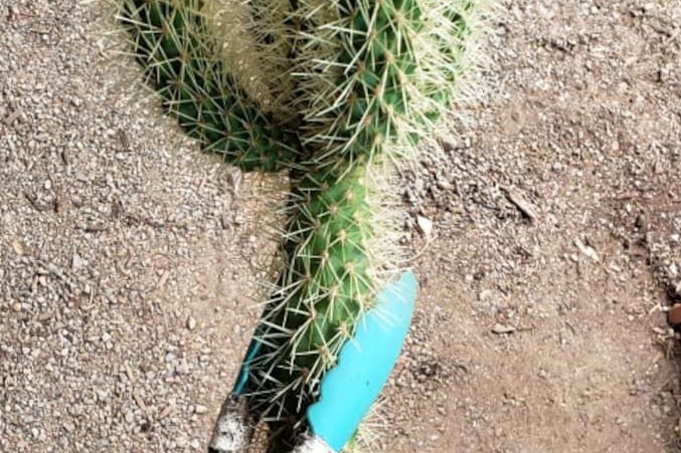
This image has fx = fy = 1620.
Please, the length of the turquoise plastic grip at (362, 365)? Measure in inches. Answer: 2.9 inches.
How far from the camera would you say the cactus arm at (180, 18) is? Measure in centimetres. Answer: 63.2 centimetres.
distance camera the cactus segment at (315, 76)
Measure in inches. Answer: 23.5 inches.
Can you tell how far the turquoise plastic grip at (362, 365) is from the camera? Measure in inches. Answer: 25.2 inches.
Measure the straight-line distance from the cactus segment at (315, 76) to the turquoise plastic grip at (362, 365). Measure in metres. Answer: 0.118 metres.
